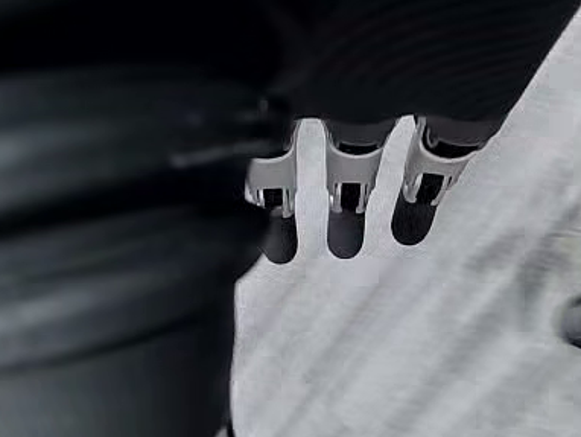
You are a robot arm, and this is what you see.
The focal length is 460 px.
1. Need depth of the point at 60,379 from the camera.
~5 centimeters
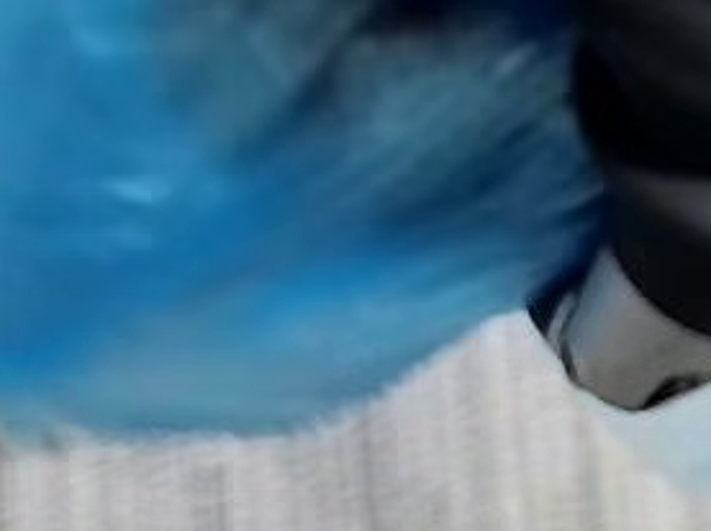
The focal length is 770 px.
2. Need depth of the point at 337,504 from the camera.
~55 centimeters
